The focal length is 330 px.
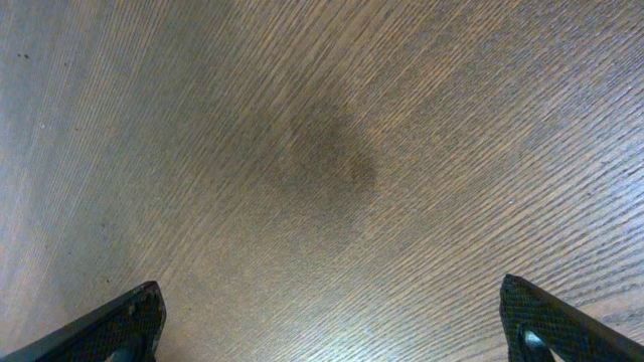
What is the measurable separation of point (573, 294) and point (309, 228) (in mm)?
131

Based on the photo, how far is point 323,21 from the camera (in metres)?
0.16

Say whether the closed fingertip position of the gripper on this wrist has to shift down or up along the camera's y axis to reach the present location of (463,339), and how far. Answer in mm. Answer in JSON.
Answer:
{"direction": "down", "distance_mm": 51}

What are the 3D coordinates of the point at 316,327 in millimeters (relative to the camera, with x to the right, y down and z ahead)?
(-2, 93, 206)

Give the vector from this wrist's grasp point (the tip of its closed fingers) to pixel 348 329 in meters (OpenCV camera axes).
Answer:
(0.018, 0.056, 0.103)

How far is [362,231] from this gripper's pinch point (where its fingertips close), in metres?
0.09

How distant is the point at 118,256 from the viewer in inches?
10.18

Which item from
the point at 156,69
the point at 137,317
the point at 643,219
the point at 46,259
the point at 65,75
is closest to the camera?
the point at 137,317

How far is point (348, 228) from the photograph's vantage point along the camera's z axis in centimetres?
18.0

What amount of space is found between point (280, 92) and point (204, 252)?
123 mm

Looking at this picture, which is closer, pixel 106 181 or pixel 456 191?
pixel 456 191

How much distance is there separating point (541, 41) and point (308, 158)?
0.378ft

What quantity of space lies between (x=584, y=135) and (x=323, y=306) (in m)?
0.16

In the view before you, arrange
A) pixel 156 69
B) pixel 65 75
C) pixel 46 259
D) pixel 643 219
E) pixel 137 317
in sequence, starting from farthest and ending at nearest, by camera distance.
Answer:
pixel 46 259
pixel 65 75
pixel 156 69
pixel 643 219
pixel 137 317

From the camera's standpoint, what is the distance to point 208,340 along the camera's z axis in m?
0.25

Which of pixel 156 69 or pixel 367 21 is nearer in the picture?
pixel 367 21

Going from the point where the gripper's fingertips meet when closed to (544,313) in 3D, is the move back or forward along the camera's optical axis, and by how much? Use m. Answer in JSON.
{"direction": "back", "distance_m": 0.024}

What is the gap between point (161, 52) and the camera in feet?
0.64

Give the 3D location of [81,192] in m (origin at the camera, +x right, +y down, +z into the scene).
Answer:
(-0.187, 0.010, 0.254)

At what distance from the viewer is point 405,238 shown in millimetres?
171

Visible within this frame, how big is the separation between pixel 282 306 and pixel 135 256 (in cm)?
12.7

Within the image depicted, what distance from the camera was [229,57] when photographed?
17.9cm

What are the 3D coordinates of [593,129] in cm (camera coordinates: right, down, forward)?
(11.1, -2.1, 13.0)

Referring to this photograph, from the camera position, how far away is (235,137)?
191 millimetres

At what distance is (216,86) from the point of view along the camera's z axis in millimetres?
187

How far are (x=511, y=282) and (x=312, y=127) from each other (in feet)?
0.38
